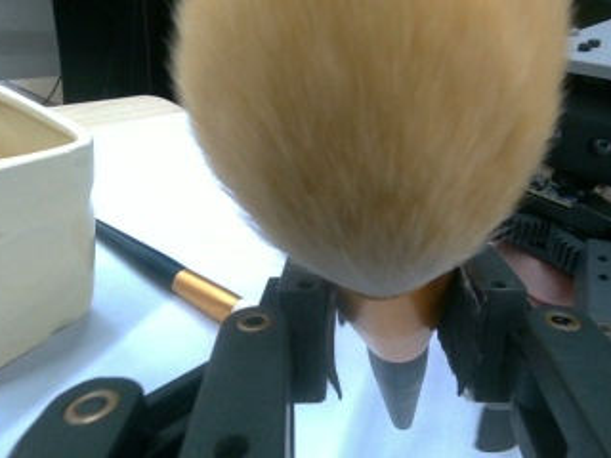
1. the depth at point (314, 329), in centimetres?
7.8 cm
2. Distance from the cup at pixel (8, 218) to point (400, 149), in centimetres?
17.5 cm
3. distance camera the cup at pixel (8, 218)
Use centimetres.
17.1 cm
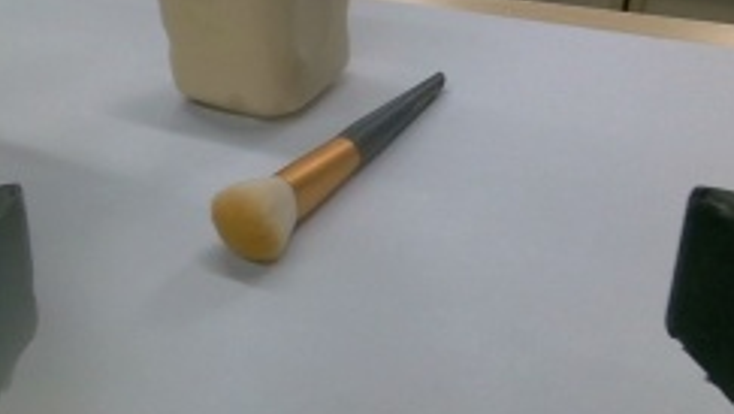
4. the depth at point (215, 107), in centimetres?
34.5 cm
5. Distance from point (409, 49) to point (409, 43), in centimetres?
1.1 cm
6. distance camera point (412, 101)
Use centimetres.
32.7 cm
